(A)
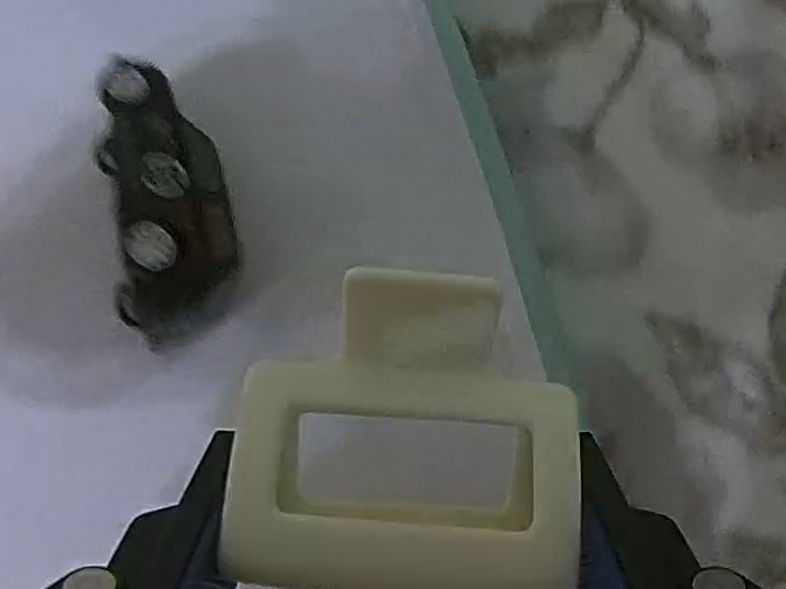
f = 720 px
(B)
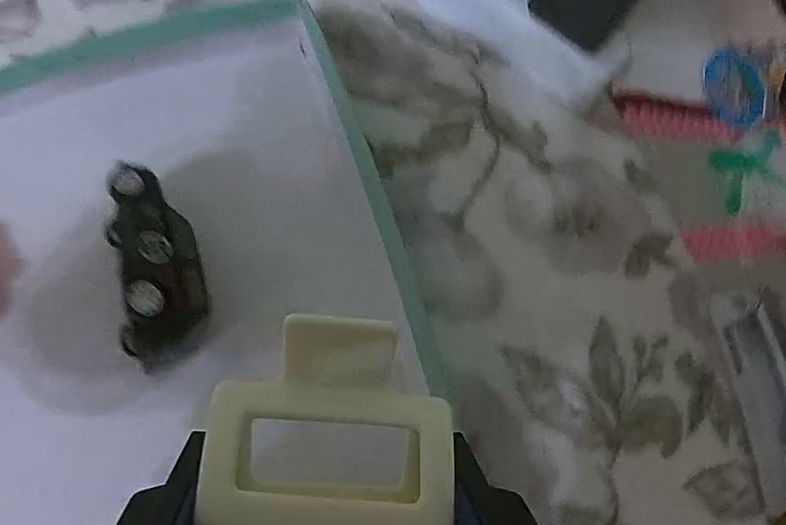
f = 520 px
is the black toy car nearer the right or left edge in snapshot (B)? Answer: left
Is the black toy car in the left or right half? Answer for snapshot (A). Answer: left
